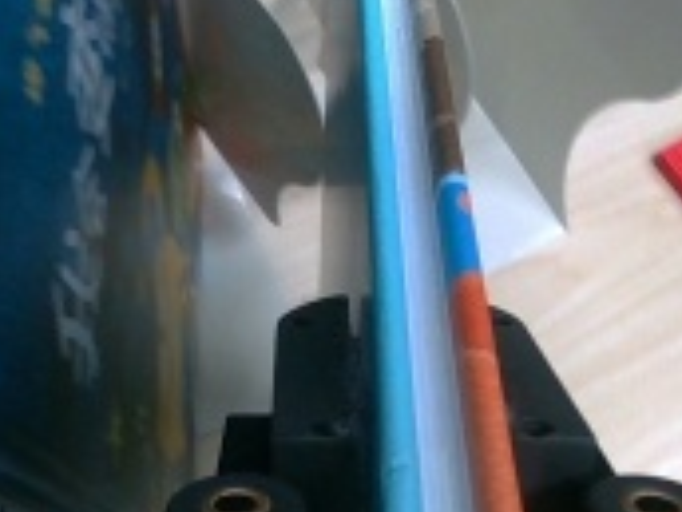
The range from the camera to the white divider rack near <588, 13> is 37.9 cm.
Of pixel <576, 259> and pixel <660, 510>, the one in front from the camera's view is pixel <660, 510>.
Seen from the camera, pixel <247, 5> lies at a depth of 31.4 cm.
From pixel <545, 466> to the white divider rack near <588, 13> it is 33.5 cm.
